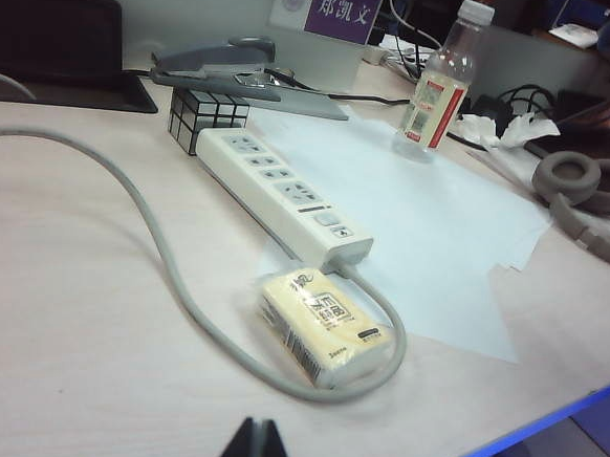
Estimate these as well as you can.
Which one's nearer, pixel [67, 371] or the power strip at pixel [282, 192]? Pixel [67, 371]
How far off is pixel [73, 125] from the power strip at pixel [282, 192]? Roughly 8.8 inches
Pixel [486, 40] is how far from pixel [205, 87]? Roughly 26.5 inches
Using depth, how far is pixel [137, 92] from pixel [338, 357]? Roughly 17.1 inches
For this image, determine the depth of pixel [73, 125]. Roughly 18.1 inches
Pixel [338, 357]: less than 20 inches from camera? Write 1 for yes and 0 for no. 1
